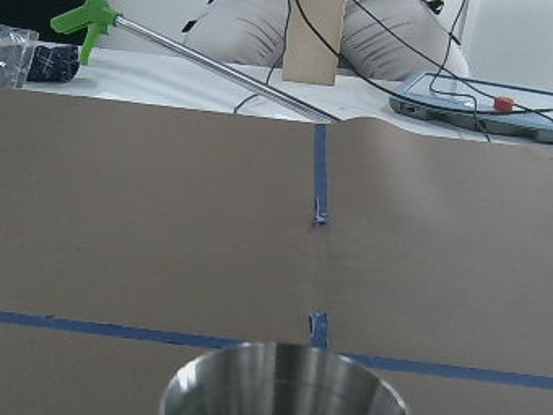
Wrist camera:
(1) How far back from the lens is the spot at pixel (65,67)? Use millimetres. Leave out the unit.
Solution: 1166
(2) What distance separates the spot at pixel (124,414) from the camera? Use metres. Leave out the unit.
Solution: 0.313
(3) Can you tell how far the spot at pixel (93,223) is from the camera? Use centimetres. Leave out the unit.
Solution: 48.1
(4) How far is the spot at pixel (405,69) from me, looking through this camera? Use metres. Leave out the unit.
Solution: 1.504
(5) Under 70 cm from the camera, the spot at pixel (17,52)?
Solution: no
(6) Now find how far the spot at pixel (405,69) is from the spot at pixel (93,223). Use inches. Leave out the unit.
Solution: 44.2
